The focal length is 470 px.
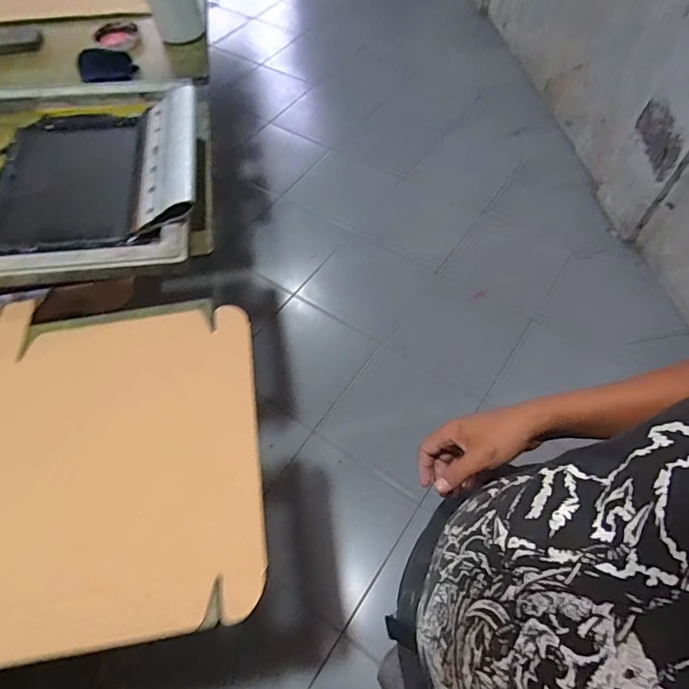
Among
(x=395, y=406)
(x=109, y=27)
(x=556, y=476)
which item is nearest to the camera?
(x=556, y=476)

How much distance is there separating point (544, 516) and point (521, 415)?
0.546 ft

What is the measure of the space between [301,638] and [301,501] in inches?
14.14

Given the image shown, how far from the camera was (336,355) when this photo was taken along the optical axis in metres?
1.657

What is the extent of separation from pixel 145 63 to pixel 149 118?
263mm

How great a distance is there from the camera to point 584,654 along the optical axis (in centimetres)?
23.2

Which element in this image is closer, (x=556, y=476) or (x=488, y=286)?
(x=556, y=476)

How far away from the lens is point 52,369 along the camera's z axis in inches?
24.37

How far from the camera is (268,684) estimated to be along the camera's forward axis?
1.129 m

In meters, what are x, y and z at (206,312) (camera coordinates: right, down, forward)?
(-0.190, -0.045, 0.640)

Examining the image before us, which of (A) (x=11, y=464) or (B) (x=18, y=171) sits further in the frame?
(B) (x=18, y=171)

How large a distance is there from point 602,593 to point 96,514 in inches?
20.65

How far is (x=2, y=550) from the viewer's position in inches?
20.30

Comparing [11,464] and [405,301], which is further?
[405,301]

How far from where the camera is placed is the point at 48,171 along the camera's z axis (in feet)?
2.582

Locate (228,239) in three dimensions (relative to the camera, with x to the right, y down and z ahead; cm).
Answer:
(-52.9, -47.6, 211.7)

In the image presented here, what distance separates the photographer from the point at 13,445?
0.583 meters

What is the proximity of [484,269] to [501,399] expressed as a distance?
529 mm

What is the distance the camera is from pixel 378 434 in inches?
59.81

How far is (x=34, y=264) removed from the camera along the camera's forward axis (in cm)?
64.6

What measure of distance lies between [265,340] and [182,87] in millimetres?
1013

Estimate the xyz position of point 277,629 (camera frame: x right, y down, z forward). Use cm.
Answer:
(-17.4, 74.0, 120.7)

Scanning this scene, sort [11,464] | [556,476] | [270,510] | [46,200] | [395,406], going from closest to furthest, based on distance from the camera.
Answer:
[556,476] → [11,464] → [46,200] → [270,510] → [395,406]
